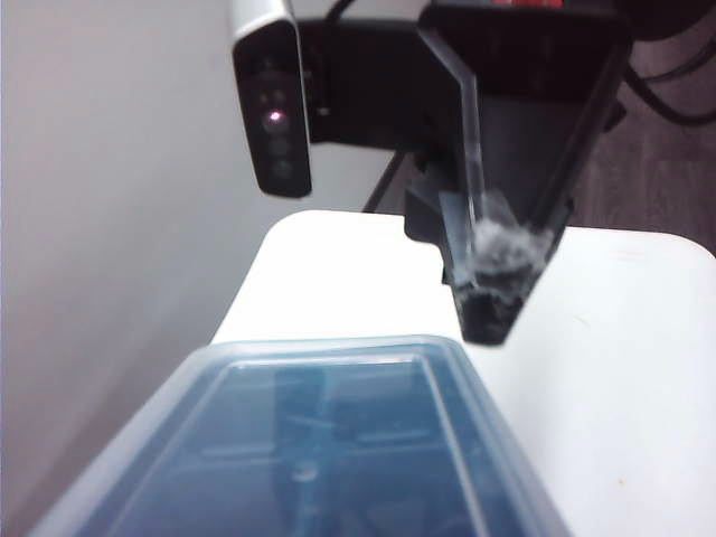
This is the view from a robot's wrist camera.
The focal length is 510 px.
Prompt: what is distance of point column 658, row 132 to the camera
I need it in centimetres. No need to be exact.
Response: approximately 218 centimetres

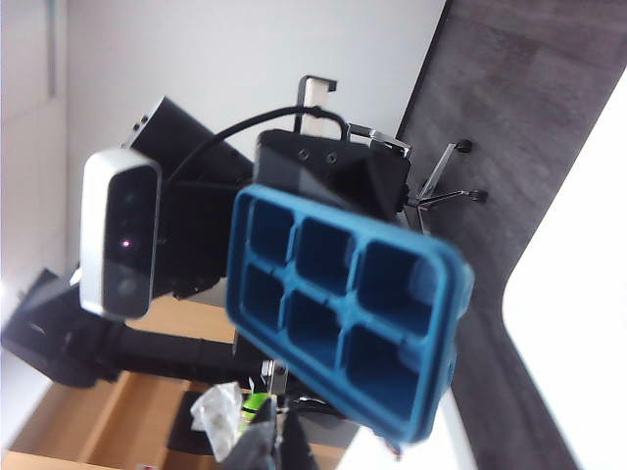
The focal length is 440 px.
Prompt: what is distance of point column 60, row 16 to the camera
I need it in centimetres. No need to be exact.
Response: approximately 305 centimetres

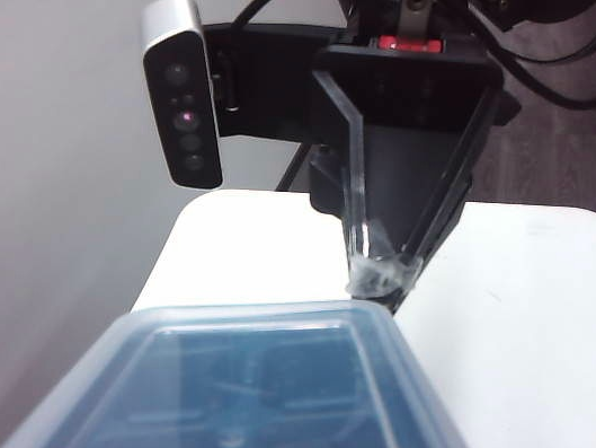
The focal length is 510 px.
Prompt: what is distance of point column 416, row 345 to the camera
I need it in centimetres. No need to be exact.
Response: approximately 43 centimetres

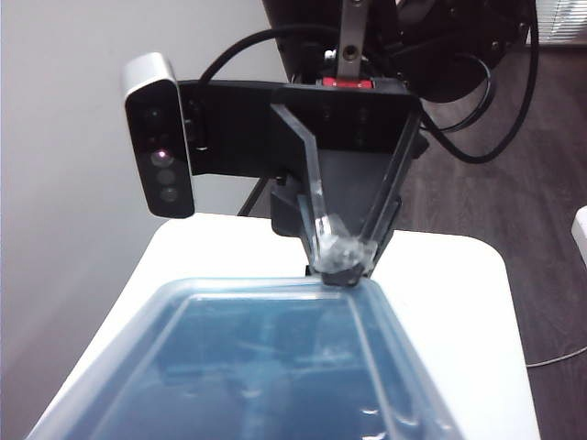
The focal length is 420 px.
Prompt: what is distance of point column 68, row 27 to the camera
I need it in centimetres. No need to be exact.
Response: approximately 76 centimetres

